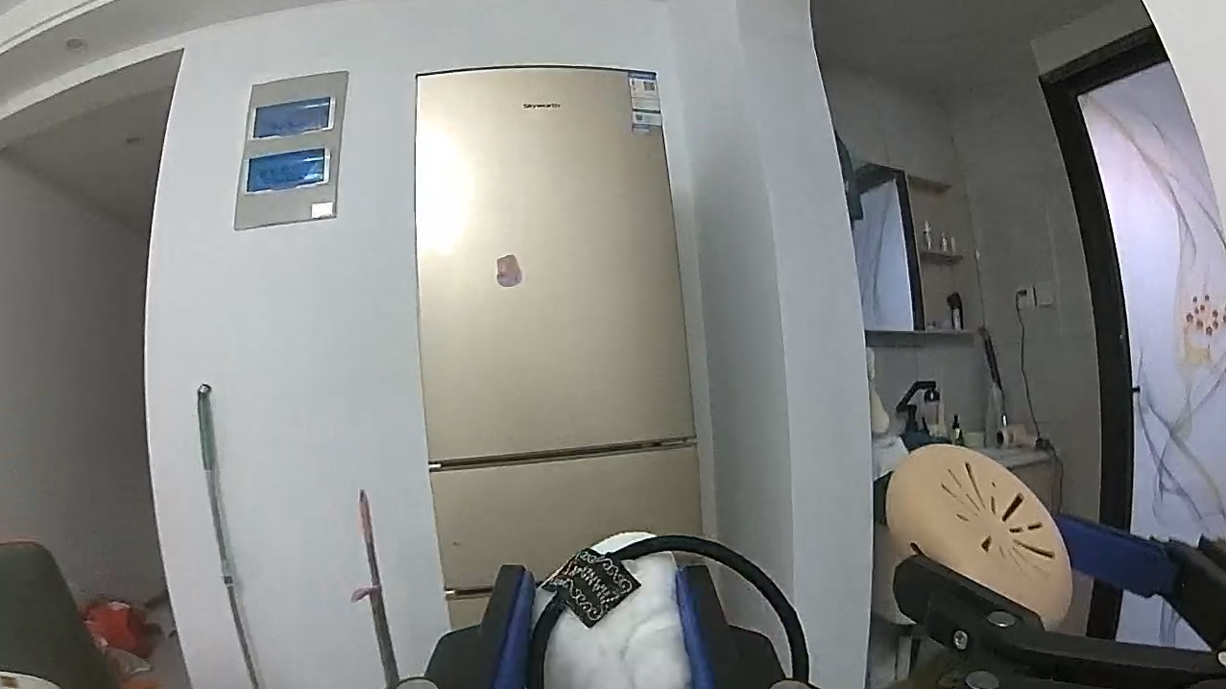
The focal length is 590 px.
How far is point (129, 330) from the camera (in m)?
2.59
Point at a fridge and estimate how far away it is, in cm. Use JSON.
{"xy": [561, 438], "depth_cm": 111.0}
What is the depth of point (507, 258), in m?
1.08
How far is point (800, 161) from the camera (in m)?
1.30
